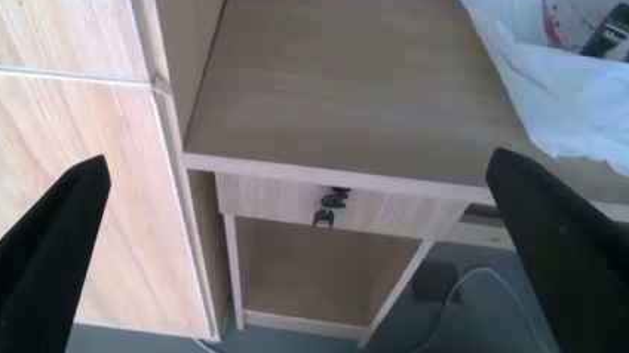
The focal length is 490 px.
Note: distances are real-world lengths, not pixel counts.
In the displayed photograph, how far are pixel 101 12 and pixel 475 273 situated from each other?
1.092 metres

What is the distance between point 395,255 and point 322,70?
1.207ft

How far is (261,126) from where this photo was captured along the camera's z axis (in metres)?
0.529

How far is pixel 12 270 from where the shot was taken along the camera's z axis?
3.36 inches

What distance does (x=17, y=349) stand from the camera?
77 millimetres

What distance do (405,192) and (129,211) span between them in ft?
1.051

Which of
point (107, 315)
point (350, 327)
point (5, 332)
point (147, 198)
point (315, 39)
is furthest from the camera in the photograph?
point (350, 327)

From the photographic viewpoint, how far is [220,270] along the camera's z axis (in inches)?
33.21

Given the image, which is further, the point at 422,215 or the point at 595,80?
the point at 422,215

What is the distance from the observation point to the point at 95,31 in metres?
0.359

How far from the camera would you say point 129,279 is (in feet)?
2.477

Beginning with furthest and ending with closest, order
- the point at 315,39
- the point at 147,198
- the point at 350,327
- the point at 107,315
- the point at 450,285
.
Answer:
the point at 450,285
the point at 350,327
the point at 107,315
the point at 315,39
the point at 147,198

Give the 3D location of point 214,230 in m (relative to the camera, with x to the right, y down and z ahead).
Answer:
(-0.150, 0.081, 0.723)

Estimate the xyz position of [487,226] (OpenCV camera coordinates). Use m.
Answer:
(0.198, 0.059, 0.607)

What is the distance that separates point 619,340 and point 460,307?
1.153 m

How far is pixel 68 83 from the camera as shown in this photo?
404mm

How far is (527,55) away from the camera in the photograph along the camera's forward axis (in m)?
0.532

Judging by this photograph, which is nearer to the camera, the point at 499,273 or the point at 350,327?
the point at 350,327

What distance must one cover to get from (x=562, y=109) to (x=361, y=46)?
0.757 feet

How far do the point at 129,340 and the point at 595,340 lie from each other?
110.2 cm

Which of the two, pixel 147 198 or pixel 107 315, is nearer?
pixel 147 198

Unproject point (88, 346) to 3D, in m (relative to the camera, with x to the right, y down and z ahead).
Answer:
(-0.497, 0.374, 1.024)

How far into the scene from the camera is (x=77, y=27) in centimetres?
35.7
